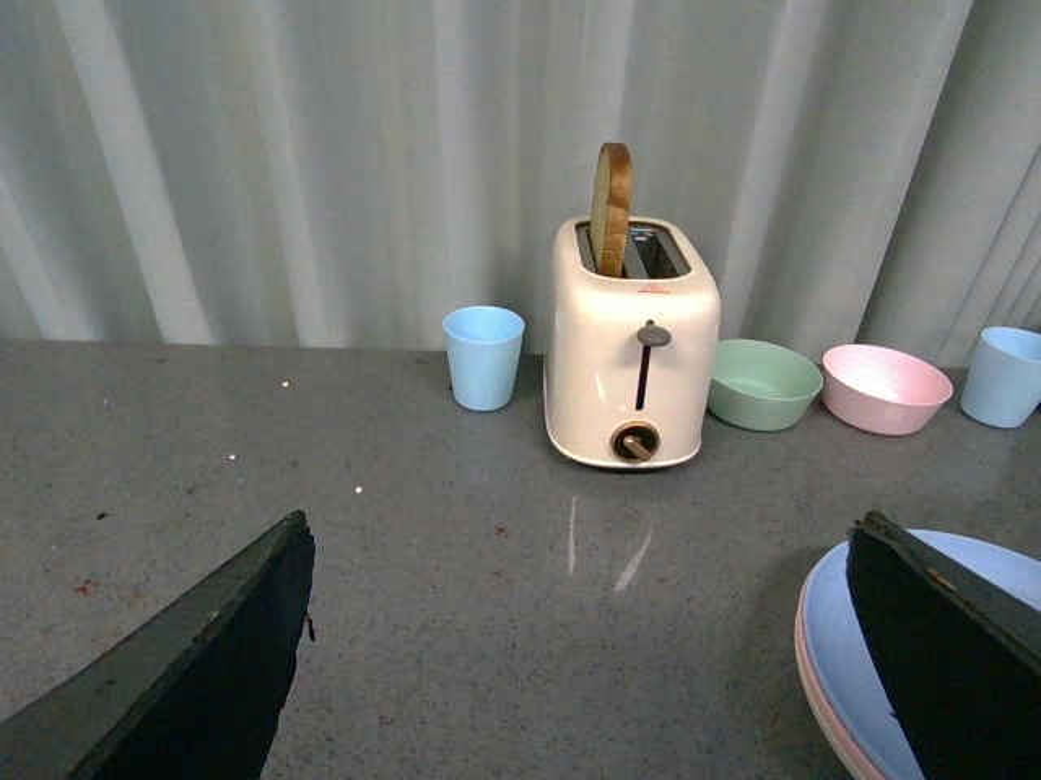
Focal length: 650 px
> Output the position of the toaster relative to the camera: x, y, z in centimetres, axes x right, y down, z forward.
(8.2, -1.9, 49.7)
